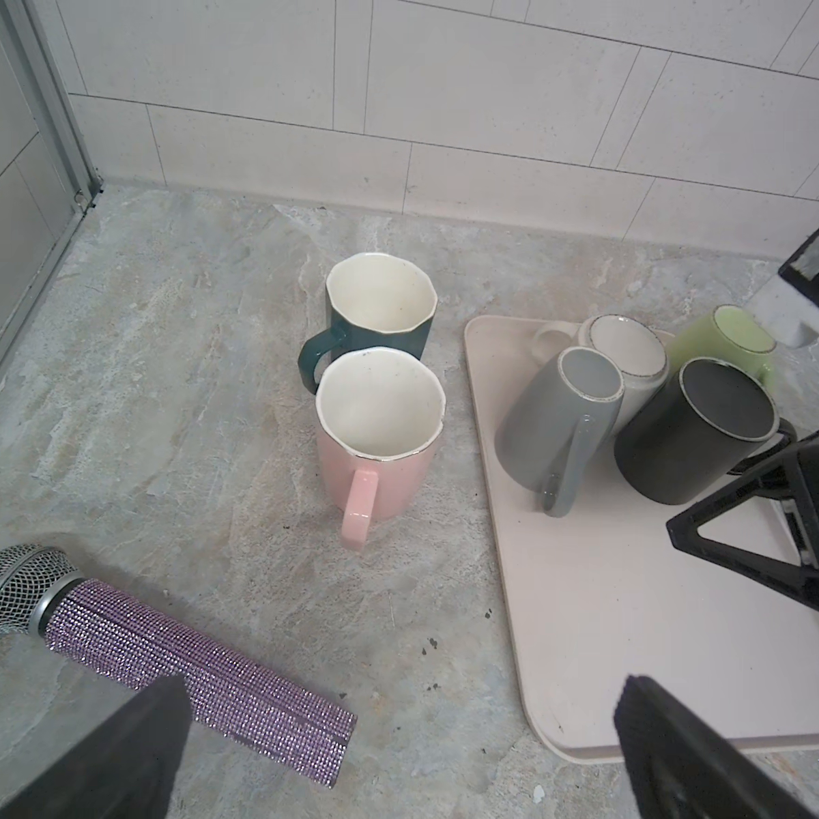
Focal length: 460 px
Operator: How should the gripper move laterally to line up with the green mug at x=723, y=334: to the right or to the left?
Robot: right
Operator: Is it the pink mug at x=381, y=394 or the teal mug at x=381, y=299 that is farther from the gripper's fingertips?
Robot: teal mug
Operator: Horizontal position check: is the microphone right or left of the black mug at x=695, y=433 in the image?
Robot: left
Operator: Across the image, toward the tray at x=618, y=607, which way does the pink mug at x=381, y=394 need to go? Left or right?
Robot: right
